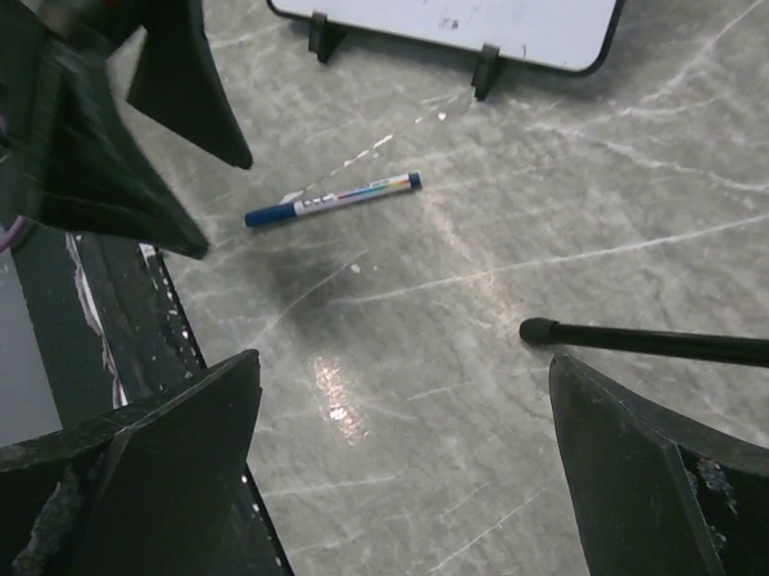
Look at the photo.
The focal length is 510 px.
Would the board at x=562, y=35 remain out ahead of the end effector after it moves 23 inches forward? No
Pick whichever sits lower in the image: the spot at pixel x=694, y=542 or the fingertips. The spot at pixel x=694, y=542
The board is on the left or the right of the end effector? Right
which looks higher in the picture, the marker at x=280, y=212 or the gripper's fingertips The marker at x=280, y=212
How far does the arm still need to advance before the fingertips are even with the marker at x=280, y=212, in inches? Approx. 9.0 inches
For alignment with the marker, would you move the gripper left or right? Left
